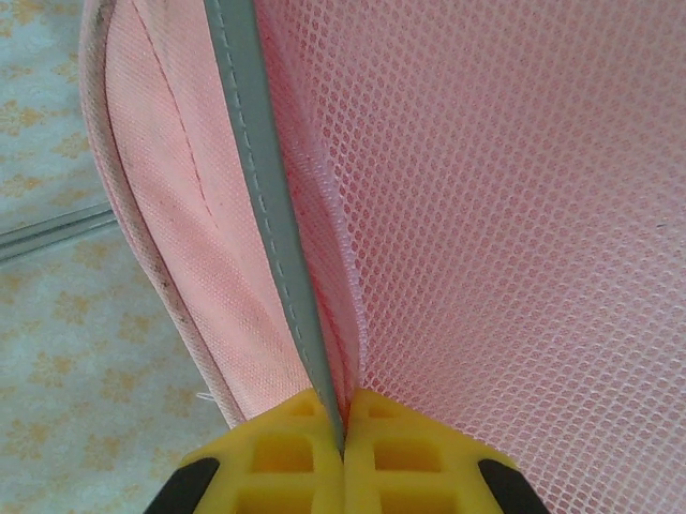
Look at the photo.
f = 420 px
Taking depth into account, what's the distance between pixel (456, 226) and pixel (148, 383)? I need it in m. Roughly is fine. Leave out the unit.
0.69
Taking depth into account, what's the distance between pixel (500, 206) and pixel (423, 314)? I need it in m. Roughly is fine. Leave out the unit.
0.03
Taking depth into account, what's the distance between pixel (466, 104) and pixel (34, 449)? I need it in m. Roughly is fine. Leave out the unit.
0.72
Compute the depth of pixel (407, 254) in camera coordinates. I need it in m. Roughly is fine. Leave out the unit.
0.11
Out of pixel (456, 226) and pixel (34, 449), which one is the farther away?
pixel (34, 449)
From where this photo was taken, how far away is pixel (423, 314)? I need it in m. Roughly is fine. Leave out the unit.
0.11
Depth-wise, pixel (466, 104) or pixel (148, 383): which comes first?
pixel (466, 104)
